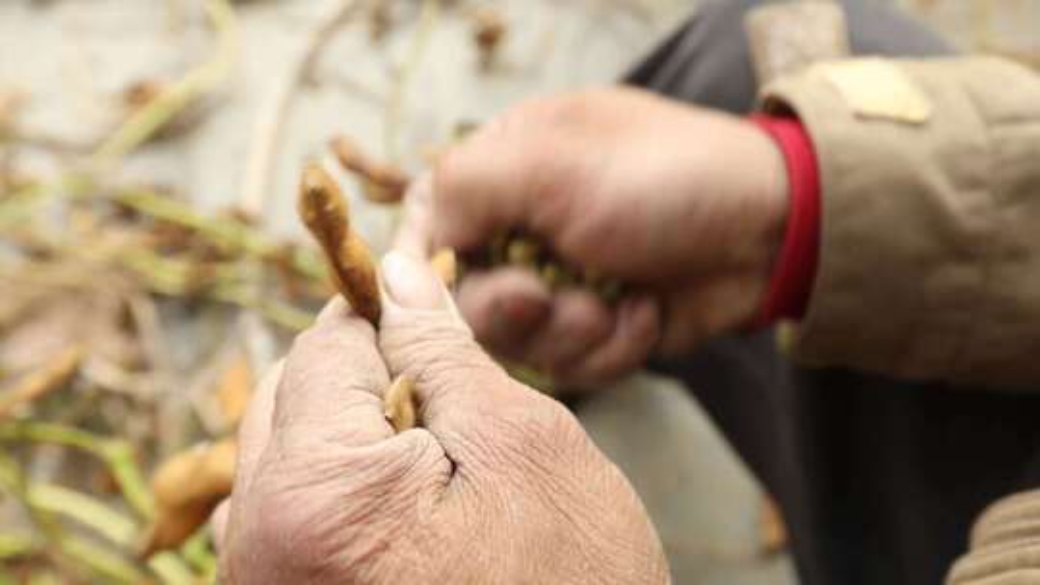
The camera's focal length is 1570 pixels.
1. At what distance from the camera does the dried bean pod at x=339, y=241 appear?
roughly 37.3 cm
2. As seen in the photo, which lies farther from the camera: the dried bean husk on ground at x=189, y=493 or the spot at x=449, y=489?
the dried bean husk on ground at x=189, y=493
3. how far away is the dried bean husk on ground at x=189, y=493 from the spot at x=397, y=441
roughly 15.6 cm
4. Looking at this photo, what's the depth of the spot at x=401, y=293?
roughly 39.5 cm
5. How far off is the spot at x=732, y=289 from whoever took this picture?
roughly 60.9 cm
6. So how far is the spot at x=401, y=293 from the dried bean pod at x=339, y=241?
roughly 2.8 cm
